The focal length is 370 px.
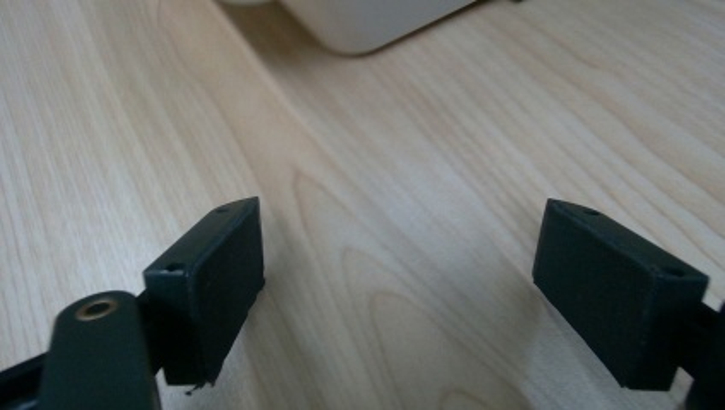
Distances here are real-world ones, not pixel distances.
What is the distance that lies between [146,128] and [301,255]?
0.07 meters

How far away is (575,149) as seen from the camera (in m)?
0.13

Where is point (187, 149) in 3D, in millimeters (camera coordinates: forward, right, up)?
(126, -59, 19)

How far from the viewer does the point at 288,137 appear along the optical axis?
129 millimetres

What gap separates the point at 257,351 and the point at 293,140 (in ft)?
0.22

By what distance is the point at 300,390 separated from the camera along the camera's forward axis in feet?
0.30

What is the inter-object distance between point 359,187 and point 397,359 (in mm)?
53

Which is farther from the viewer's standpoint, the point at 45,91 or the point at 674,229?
the point at 45,91

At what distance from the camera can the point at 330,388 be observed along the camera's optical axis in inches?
3.58

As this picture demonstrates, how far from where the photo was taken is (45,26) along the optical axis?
0.506 feet

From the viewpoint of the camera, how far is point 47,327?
96mm

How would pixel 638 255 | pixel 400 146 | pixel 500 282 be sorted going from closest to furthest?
1. pixel 638 255
2. pixel 500 282
3. pixel 400 146

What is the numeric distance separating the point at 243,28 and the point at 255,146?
0.213ft

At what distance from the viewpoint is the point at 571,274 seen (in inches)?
3.09

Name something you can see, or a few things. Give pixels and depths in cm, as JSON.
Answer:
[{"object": "tray", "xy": [368, 21], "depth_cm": 13.5}]

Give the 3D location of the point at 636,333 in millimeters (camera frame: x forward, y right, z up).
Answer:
(63, 47, -22)

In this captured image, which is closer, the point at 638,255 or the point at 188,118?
the point at 638,255

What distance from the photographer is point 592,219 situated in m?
0.08
